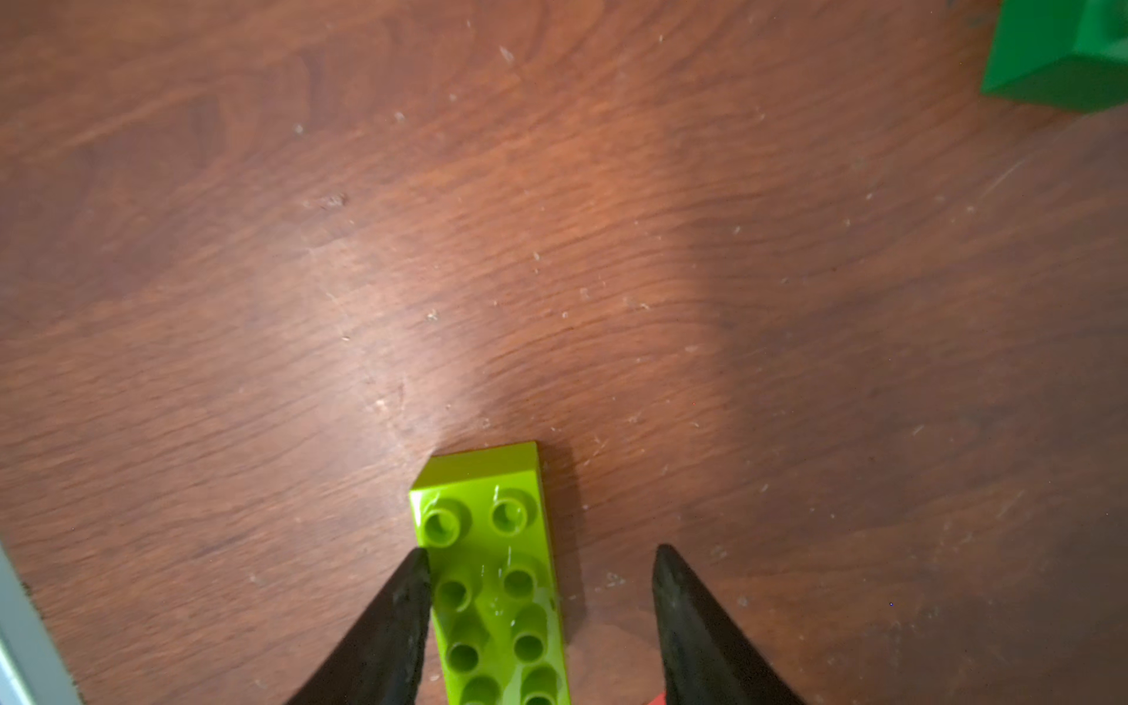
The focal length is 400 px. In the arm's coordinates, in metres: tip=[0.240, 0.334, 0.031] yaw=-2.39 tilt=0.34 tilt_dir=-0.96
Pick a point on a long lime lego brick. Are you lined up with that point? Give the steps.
Long lime lego brick: at (489, 580)
Spot straight below the gripper: (546, 567)
Offset right in the picture: about -0.013 m
Offset up in the picture: about -0.003 m
Picture right, in the arm's axes = (cos(yaw), sin(yaw)) = (cos(-2.39), sin(-2.39)) = (-0.731, -0.683)
Picture up, in the arm's axes = (-sin(yaw), cos(yaw)) = (0.683, -0.731)
Move = offset right * picture right + offset up * picture up = -0.013 * (-0.731, -0.683) + (-0.003) * (0.683, -0.731) = (0.007, 0.011) m
Goal = tip + move = (0.240, 0.334) + (0.007, 0.011) = (0.247, 0.345) m
Length of the move = sqrt(0.007^2 + 0.011^2) = 0.013 m
Lined up (within 0.02 m)? 0.013 < 0.02, so yes
